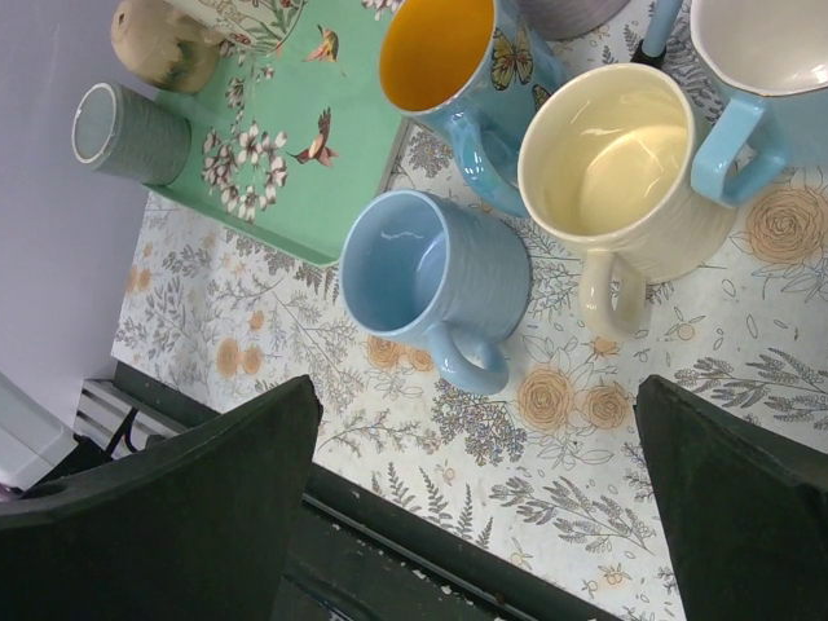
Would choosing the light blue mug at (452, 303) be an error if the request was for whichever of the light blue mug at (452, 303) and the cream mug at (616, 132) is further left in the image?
no
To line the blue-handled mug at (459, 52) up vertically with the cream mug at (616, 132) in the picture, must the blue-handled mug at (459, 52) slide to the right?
yes
